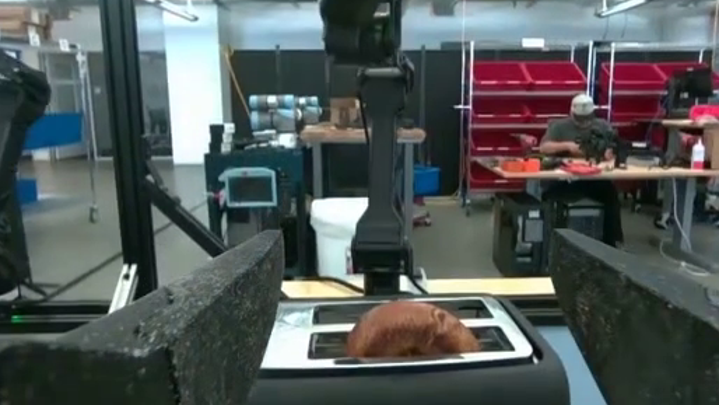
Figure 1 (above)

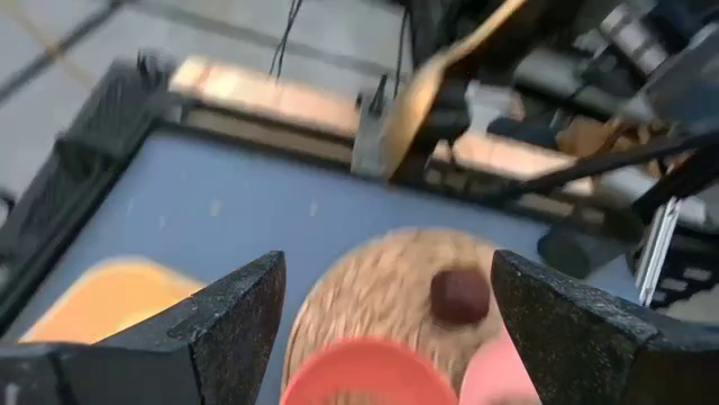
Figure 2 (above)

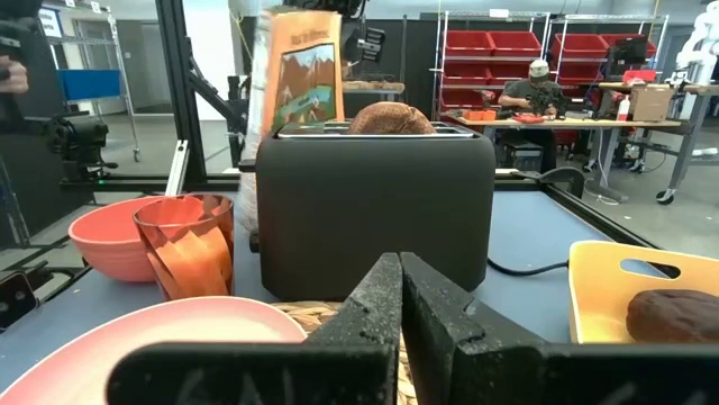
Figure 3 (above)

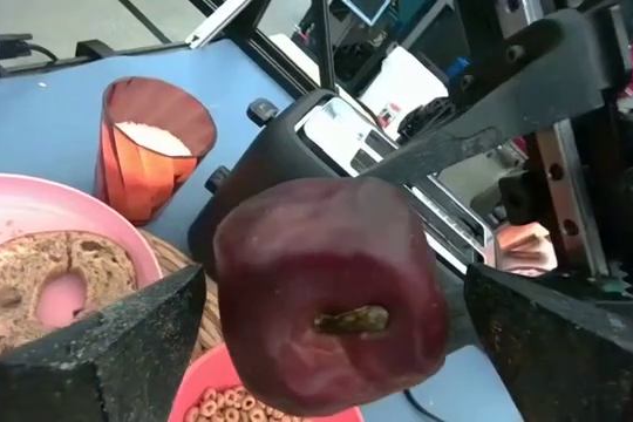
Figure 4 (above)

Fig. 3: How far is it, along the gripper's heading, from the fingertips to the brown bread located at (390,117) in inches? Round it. 10 inches
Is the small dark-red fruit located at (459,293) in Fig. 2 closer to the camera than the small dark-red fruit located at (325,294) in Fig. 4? Nope
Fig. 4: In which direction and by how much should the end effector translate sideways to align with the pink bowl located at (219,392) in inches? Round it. 3 inches left
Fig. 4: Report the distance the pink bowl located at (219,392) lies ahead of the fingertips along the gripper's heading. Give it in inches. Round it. 5 inches
